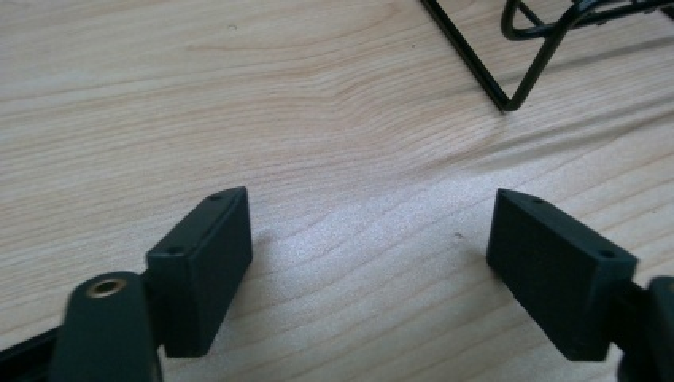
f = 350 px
Q1. the depth at the surface at [487, 31]? Use cm. Use a full sentence.
A1. The distance between the lens and the surface at [487, 31] is 15.5 cm.

Q2. I need to know: is the surface at [248, 123] over 8 cm from the camera? Return a boolean.
A2. true

Q3. Estimate how far from the lens the surface at [267, 144] is. Use cm. Use a full sentence.
A3. Seen from the camera, the surface at [267, 144] lies at a depth of 12.5 cm.

Q4. Check whether the surface at [213, 304] lies at a greater depth than the surface at [581, 80]. Return a boolean.
A4. false

Q5. Relative to the camera, is the surface at [503, 347] farther off than the surface at [355, 93]? Return a boolean.
A5. false

Q6. Tell me how far it is between the surface at [248, 123] and the surface at [213, 304]. Use cm. Use a full sentence.
A6. The distance of the surface at [248, 123] from the surface at [213, 304] is about 7.7 cm.

Q7. If you stretched a string from the surface at [487, 31] straight to the surface at [267, 144], how long would it be? Use cm. Use a full sentence.
A7. The actual distance between the surface at [487, 31] and the surface at [267, 144] is close to 11.3 cm.

Q8. Can you measure the surface at [581, 80] to the surface at [355, 93]? Use cm. Use a full sentence.
A8. In the real scene, the surface at [581, 80] and the surface at [355, 93] are separated by 9.4 cm, point to point.

